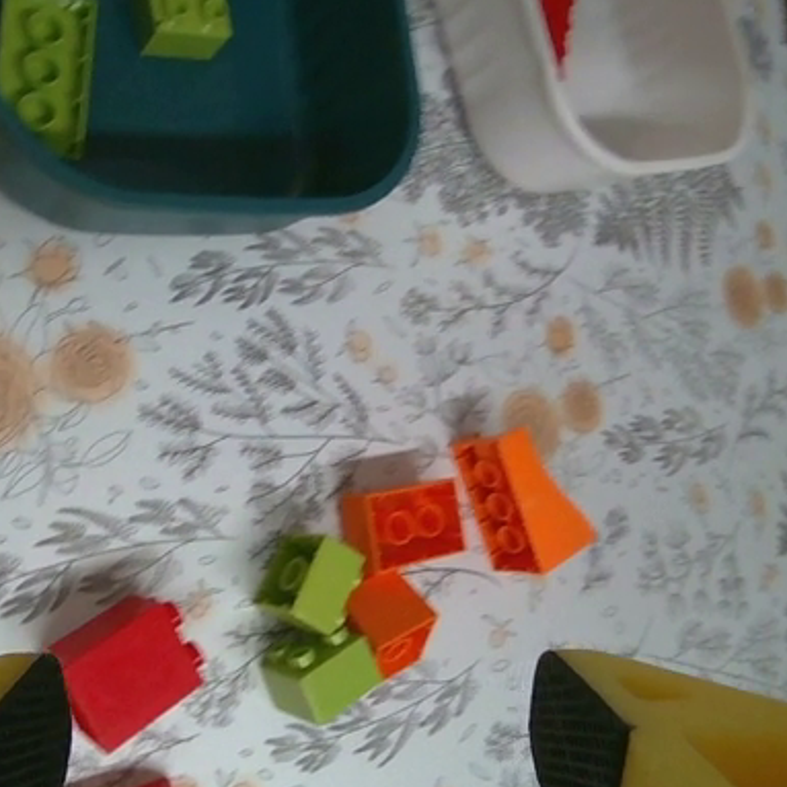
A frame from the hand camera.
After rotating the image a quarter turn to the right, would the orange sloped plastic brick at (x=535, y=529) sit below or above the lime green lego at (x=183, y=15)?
below
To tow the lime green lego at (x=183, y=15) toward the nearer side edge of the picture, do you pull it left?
yes
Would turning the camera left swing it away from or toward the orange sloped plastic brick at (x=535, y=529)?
away from
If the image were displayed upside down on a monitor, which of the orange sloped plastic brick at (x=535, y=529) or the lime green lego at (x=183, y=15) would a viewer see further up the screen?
the orange sloped plastic brick
